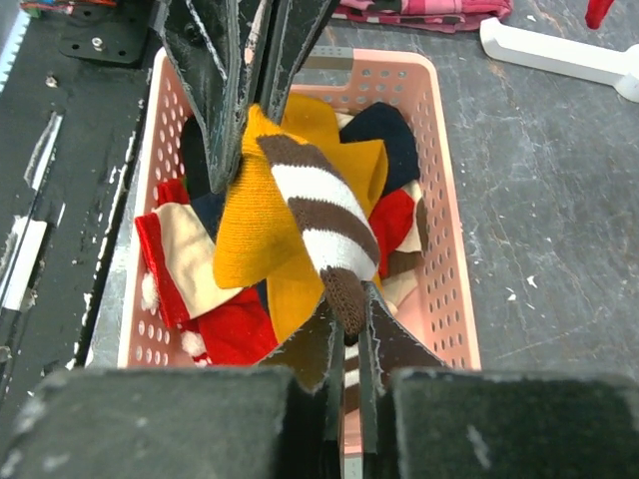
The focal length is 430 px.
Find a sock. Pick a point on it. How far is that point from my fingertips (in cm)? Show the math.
Where the fingertips would meet: pixel (353, 289), depth ≈ 15.0 cm
Sock: pixel (379, 124), depth ≈ 36.4 cm
Forward = object depth - fingertip depth = 36.4 - 15.0 = 21.4 cm
Right of the fingertips ≈ 2.0 cm
Down from the fingertips ≈ -11.5 cm
Distance = √(forward² + right² + down²) = √(21.4² + 2.0² + (-11.5)²) = 24.4 cm
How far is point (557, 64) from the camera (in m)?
0.458
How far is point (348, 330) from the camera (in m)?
0.100
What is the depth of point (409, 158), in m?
0.360
